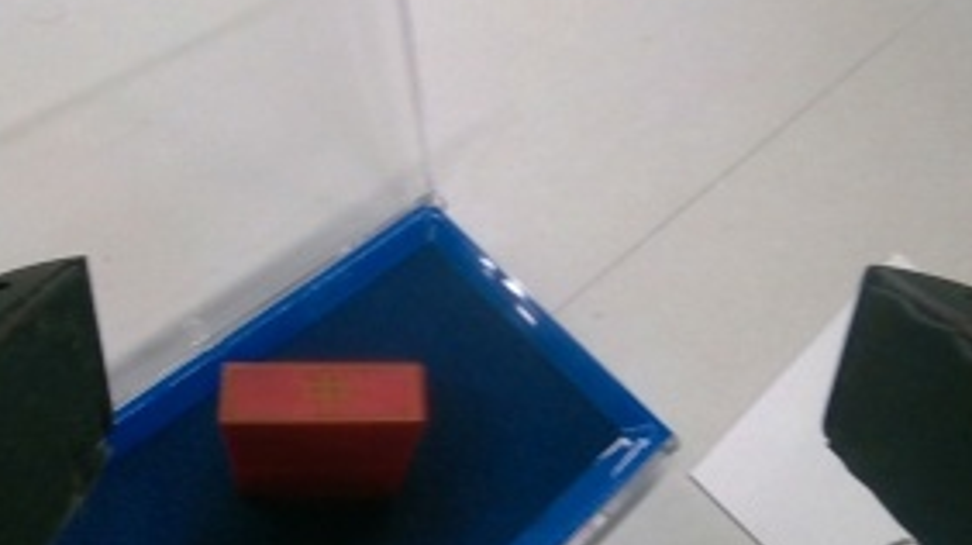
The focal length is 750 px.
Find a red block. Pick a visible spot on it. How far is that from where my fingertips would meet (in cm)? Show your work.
Where the fingertips would meet: at (450, 326), depth ~ 10.8 cm
Red block: at (322, 422), depth ~ 12.3 cm
Forward = object depth - fingertip depth = 12.3 - 10.8 = 1.5 cm
Right of the fingertips ~ -2.0 cm
Down from the fingertips ~ 1.5 cm
Distance = sqrt(forward**2 + right**2 + down**2) = sqrt(1.5**2 + (-2.0)**2 + 1.5**2) = 2.9 cm
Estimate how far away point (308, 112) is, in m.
0.221
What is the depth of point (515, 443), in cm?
16.6
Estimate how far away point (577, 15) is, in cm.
25.5
